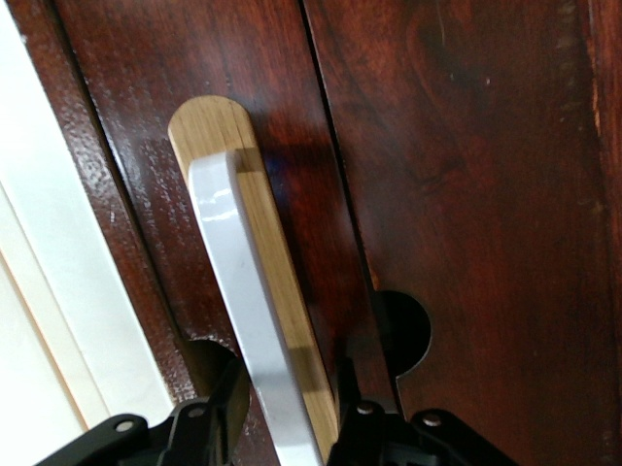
> does the white handle seen at 247,319 exceed 7 inches in distance from the camera
Yes or no?
no
> For this image, determine the depth of the surface at 326,194.
approximately 5.6 inches
> I'd like the distance from the camera to the surface at 603,106.
approximately 5.5 inches
> In this picture, how far from the camera is the surface at 173,372?
approximately 6.3 inches
> How far from the camera would you say the surface at 553,298 is?
approximately 6.3 inches
